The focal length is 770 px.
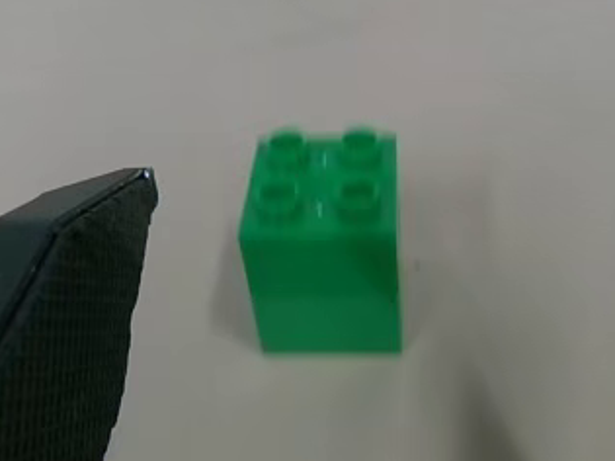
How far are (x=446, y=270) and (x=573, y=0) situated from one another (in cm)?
15.1

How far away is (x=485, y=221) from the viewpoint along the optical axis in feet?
0.66

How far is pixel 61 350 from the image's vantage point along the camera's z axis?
2.94 inches

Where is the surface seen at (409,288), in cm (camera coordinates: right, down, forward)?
(2.5, 1.3, 18.8)

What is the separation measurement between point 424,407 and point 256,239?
49mm

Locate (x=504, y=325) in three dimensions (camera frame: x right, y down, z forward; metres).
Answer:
(0.045, 0.021, 0.176)

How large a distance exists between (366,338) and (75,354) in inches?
4.00

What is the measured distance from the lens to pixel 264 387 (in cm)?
17.2

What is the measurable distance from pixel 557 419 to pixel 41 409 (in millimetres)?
115

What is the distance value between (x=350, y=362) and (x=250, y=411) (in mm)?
24

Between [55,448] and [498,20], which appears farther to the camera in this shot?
[498,20]

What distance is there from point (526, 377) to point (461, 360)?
0.046ft

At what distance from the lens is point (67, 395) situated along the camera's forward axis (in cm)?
7.6

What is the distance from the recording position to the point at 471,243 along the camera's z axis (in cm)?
19.6

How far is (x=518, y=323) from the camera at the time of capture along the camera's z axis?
0.18 metres

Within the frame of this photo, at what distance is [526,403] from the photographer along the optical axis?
161 mm

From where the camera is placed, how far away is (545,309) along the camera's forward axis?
178 millimetres

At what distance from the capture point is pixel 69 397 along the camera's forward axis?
0.250ft

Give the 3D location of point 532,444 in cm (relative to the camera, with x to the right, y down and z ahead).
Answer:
(4.4, 4.1, 15.4)
